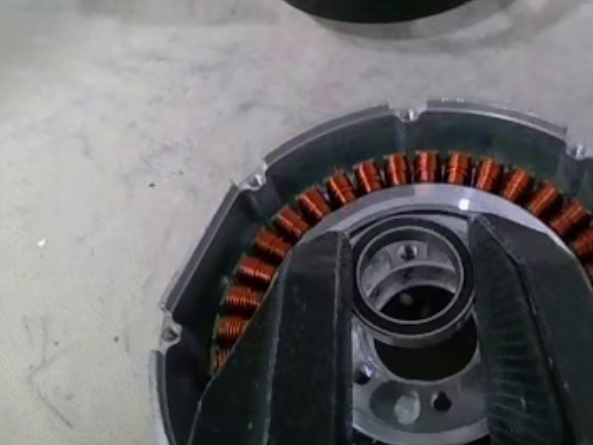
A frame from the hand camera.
[request] Quick one: depth of the surface at (183, 198)? Give it in cm.
[reply] 17.5 cm
[request] Depth difference? the surface at (27, 378) vs. the surface at (313, 267). Give it in cm.
[reply] 7.7 cm
[request] What distance is the surface at (22, 130) from the camera at? Give it in cm.
[reply] 20.0 cm
[request] The surface at (148, 291) and the surface at (410, 272): which is further from the camera?
[reply] The surface at (148, 291)
